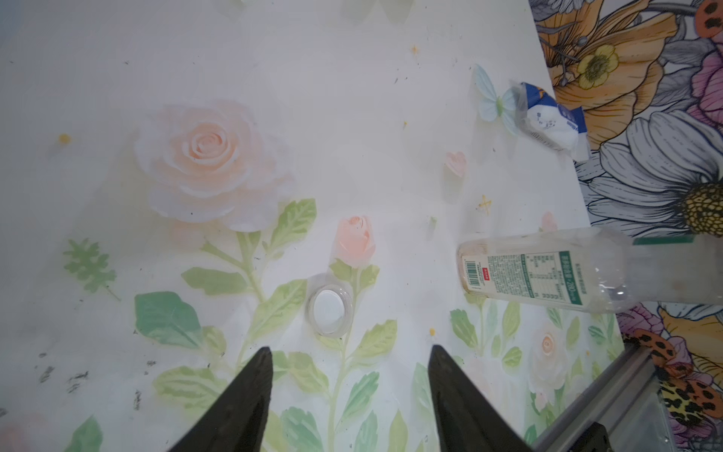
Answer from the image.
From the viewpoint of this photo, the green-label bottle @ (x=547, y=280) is 8.5 in away.
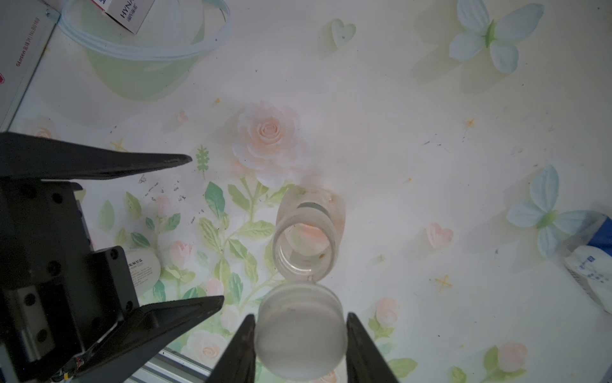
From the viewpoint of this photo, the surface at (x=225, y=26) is 12.2 in away.
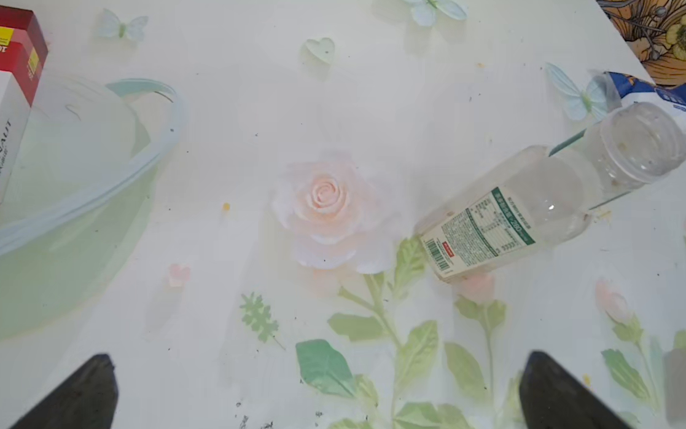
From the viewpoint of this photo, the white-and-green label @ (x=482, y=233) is 12.4 in away.
